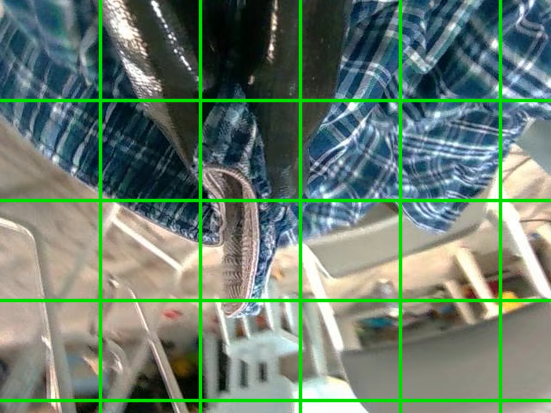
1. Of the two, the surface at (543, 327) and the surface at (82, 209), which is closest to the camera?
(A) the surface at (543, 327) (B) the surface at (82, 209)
(A) the surface at (543, 327)
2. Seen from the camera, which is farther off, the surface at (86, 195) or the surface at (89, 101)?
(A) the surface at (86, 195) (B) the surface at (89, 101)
(A) the surface at (86, 195)
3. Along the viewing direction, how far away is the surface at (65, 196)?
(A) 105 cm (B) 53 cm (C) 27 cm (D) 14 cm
(A) 105 cm
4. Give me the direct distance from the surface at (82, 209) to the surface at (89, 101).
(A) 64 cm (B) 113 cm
(B) 113 cm
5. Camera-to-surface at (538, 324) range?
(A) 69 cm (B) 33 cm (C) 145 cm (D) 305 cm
(A) 69 cm
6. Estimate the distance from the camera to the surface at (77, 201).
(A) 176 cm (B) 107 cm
(B) 107 cm
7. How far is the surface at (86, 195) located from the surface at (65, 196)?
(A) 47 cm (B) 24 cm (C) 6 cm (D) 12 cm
(C) 6 cm
